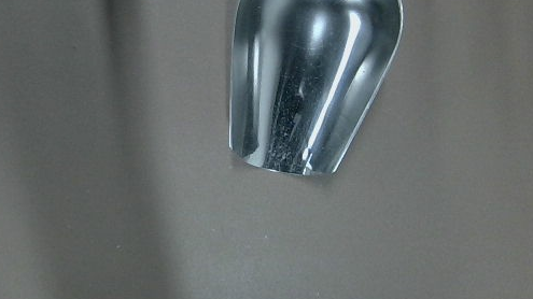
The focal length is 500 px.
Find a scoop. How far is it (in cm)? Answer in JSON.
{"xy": [319, 25], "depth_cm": 29.5}
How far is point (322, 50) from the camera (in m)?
0.298
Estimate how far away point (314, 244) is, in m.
0.339
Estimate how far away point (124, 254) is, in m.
0.342
